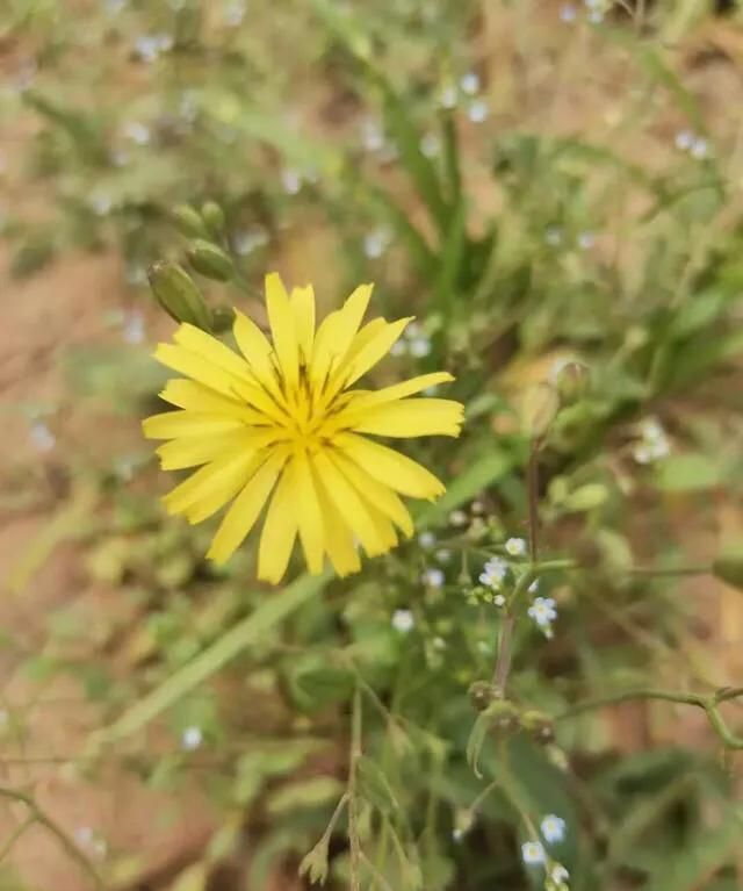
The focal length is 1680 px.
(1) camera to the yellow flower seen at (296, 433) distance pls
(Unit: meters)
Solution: It's about 0.131 meters away.
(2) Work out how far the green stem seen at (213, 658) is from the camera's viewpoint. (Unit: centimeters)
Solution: Maybe 14.8 centimeters.
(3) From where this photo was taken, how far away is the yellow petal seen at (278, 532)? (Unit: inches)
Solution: It's 5.1 inches away.
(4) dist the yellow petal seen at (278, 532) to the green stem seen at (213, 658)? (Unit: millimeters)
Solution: Looks like 24 millimeters.
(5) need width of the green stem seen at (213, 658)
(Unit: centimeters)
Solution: About 0.2 centimeters, judging by the image.
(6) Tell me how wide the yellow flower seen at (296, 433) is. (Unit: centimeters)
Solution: I'd estimate 2.4 centimeters.
